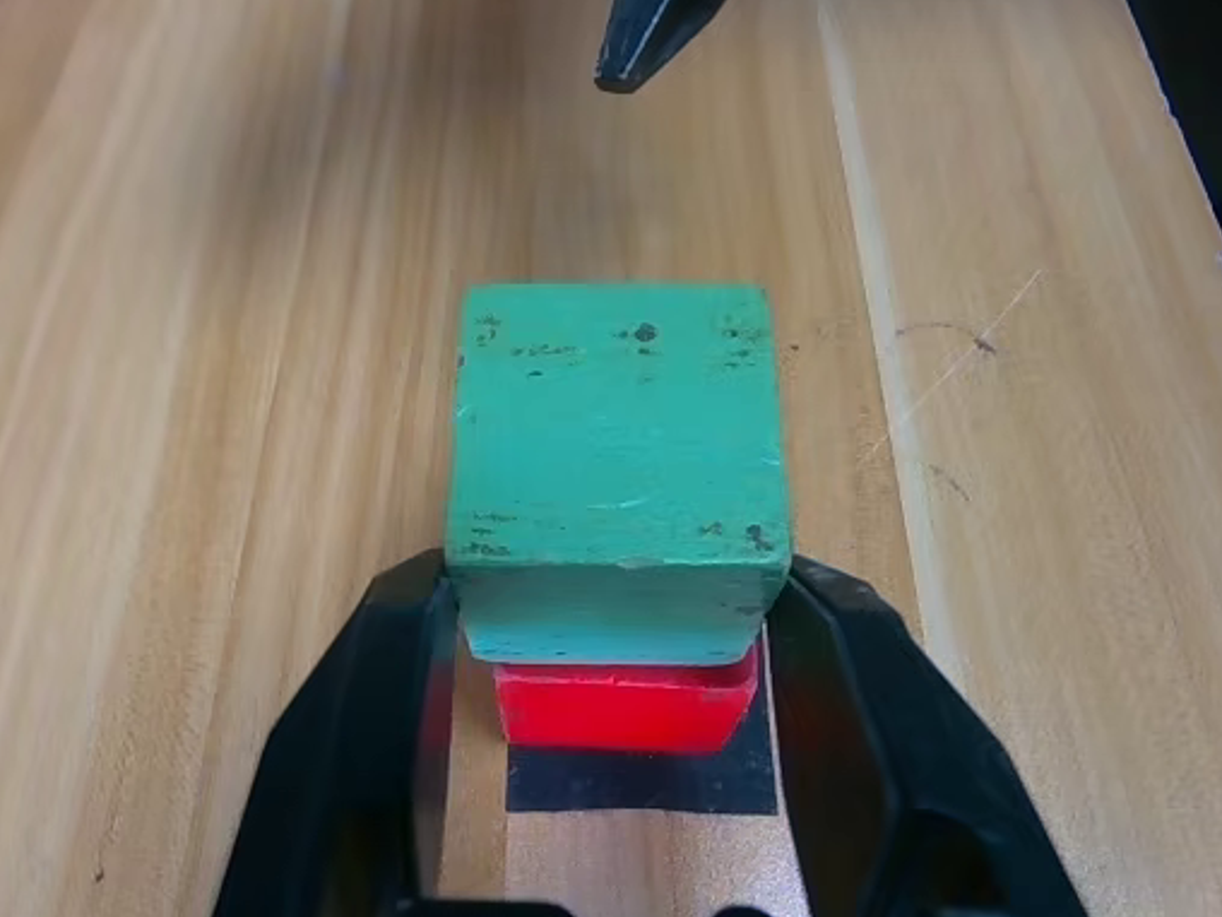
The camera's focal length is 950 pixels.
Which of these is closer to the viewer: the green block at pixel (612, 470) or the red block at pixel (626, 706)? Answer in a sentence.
The green block at pixel (612, 470) and the red block at pixel (626, 706) differ in depth, and the closer of them is the green block.
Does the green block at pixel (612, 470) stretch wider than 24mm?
Yes.
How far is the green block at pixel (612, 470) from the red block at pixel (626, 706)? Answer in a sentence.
Measured point to point, the green block at pixel (612, 470) and the red block at pixel (626, 706) are 2.2in apart.
